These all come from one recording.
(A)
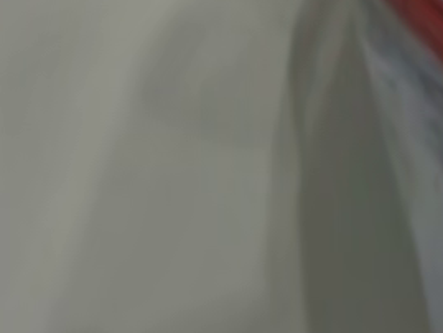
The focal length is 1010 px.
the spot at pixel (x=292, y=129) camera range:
249 millimetres.
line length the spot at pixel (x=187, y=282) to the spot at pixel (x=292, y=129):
48 millimetres.
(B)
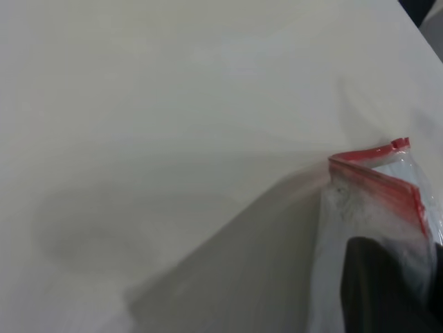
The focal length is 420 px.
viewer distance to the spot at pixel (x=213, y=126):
246 millimetres.
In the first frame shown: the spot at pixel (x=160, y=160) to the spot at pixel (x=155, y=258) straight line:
25 millimetres.
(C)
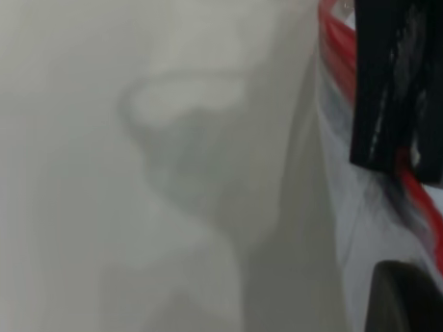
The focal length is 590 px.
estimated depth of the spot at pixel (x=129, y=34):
335 millimetres.
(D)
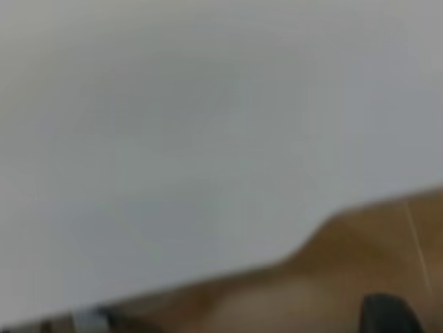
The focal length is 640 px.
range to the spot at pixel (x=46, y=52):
441 millimetres.
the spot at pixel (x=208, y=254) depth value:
426 millimetres.
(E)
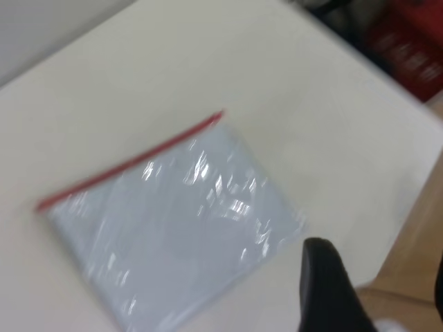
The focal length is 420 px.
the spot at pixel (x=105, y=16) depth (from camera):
712 millimetres.
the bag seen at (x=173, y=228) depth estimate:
578 millimetres.
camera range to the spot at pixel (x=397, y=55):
1608 millimetres.
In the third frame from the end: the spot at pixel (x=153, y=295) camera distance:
257 millimetres.
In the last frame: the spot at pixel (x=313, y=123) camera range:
711 millimetres.
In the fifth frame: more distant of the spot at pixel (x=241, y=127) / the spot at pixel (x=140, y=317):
The spot at pixel (x=241, y=127).
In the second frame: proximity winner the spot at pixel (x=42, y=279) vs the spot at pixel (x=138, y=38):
The spot at pixel (x=42, y=279).
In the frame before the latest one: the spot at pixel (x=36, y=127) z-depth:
433 millimetres.
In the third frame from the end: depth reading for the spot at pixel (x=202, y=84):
316 millimetres.
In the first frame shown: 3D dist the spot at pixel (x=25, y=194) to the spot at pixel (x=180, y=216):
37 millimetres.
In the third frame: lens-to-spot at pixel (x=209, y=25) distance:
338 millimetres.
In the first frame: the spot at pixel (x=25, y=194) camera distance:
240 millimetres.
